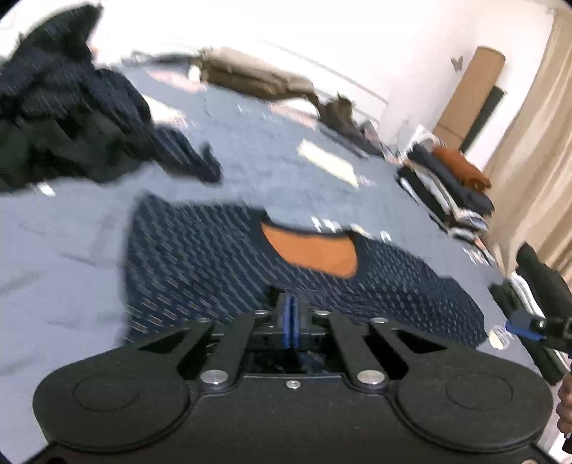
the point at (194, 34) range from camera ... 109 centimetres
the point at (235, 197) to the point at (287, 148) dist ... 38 centimetres
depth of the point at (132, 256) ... 20 centimetres
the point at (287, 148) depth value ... 71 centimetres
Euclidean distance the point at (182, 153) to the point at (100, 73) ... 25 centimetres
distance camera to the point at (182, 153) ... 35 centimetres
